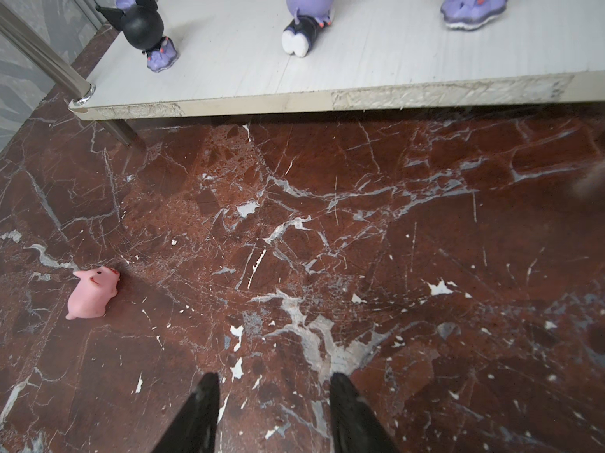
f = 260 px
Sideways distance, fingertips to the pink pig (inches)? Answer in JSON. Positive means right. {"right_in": -6.1}
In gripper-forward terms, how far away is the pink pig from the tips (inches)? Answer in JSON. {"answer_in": 4.8}
